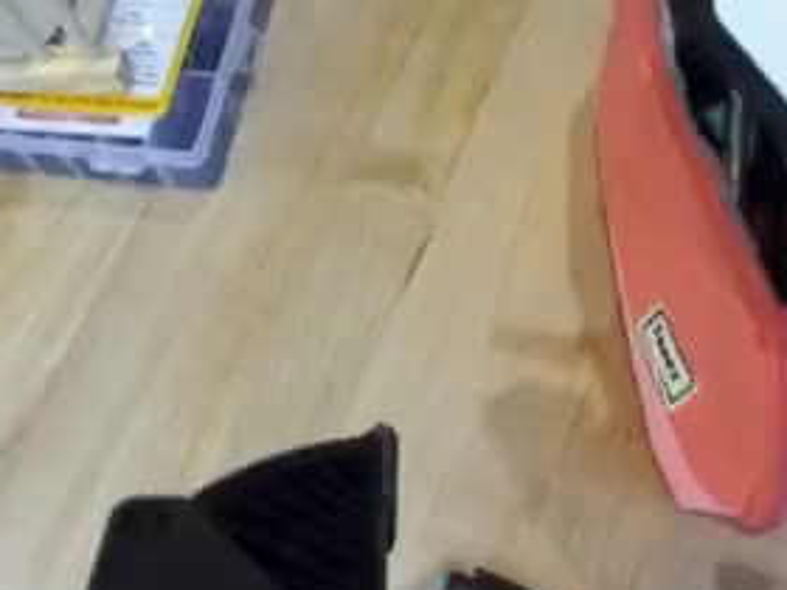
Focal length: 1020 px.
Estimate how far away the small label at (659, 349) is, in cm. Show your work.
Actual size ≈ 3.6 cm
Edge pixels: (646, 318), (683, 400)
Size in the image = √((683 − 646)² + (400 − 318)²) = 90 px
Depth = focal length × actual size ÷ size in the image = 1020 × 3.6 ÷ 90 = 40.8 cm
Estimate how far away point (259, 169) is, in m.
0.492
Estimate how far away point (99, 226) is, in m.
0.494
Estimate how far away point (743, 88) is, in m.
0.270
